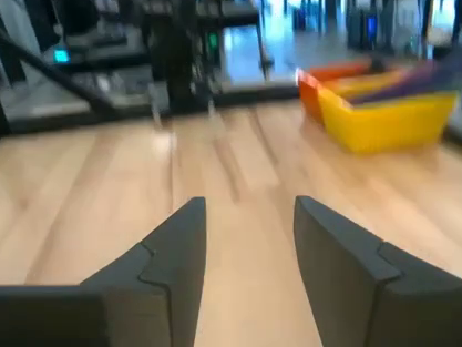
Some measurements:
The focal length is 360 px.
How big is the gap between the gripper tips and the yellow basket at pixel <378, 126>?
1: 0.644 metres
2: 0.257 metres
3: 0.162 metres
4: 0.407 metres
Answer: 4
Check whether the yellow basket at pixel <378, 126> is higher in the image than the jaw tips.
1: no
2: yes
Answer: 2
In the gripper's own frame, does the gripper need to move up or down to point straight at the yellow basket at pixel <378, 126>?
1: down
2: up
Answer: 1
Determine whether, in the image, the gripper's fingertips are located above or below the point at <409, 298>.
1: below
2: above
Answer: 2
